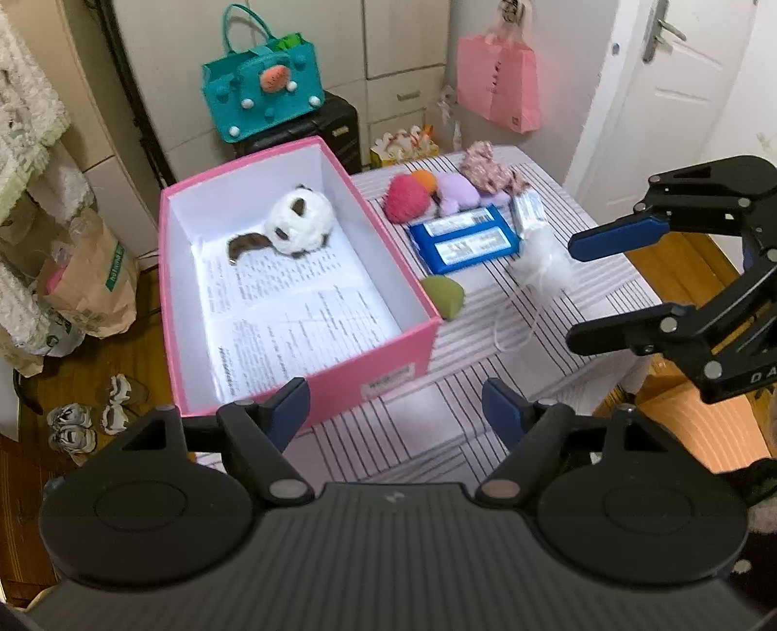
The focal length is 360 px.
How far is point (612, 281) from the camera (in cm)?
42.5
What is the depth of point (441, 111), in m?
1.243
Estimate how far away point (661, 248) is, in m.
1.331
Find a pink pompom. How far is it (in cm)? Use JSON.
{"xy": [406, 198], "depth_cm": 44.7}
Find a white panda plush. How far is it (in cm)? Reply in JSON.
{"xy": [297, 226], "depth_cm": 39.0}
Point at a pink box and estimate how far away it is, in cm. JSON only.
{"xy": [219, 202], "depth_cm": 40.3}
